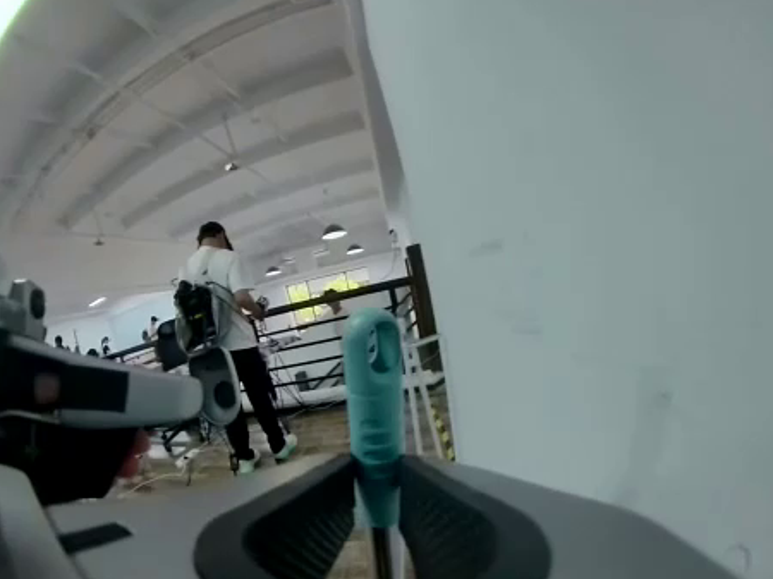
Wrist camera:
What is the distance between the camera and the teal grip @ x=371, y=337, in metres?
Roughly 0.099m.

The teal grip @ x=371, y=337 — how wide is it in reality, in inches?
Roughly 0.9in.

